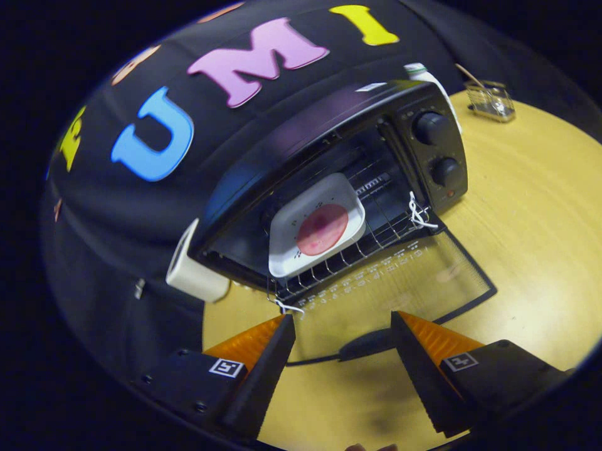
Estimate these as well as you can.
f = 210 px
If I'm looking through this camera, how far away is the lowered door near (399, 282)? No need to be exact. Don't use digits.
Twenty-three centimetres.
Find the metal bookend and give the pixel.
Not in frame.
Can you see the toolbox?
No.
